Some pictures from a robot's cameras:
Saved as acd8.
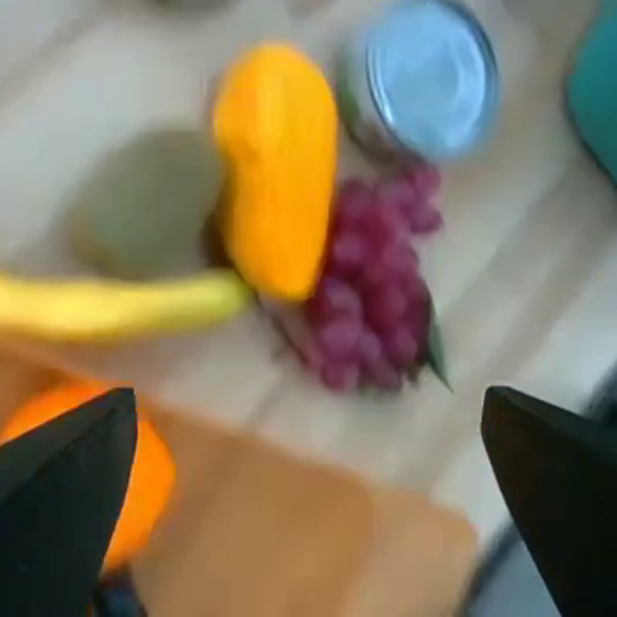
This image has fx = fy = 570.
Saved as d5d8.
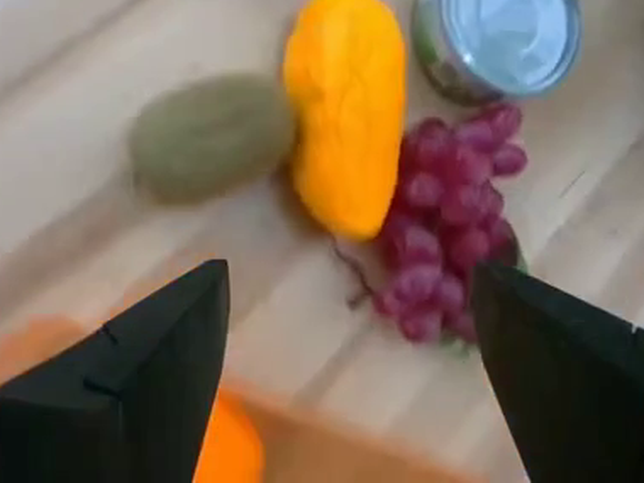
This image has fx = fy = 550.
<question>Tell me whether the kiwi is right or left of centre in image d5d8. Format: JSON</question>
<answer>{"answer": "left"}</answer>
